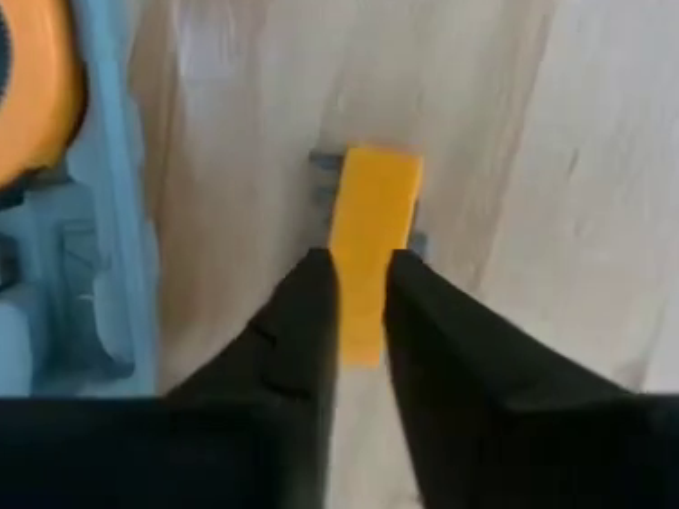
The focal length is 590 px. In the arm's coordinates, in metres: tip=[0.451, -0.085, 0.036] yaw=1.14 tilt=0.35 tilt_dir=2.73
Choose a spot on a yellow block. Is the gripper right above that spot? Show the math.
Yellow block: at (380, 185)
Where the gripper would land: (365, 260)
Gap right in the picture ≈ 0.002 m
Gap up in the picture ≈ 0.019 m
Picture right, in the arm's axes = (cos(yaw), sin(yaw)) = (cos(1.14), sin(1.14)) = (0.418, 0.909)
Picture up, in the arm's axes = (-sin(yaw), cos(yaw)) = (-0.909, 0.418)
Move = gap right · picture right + gap up · picture up = 0.002 · (0.418, 0.909) + 0.019 · (-0.909, 0.418) = (-0.016, 0.010) m
Target = tip + move = (0.451, -0.085) + (-0.016, 0.010) = (0.435, -0.075) m
Length of the move = √((-0.016)² + 0.010²) = 0.019 m
Lined up (within 0.02 m)? 0.019 < 0.02, so yes
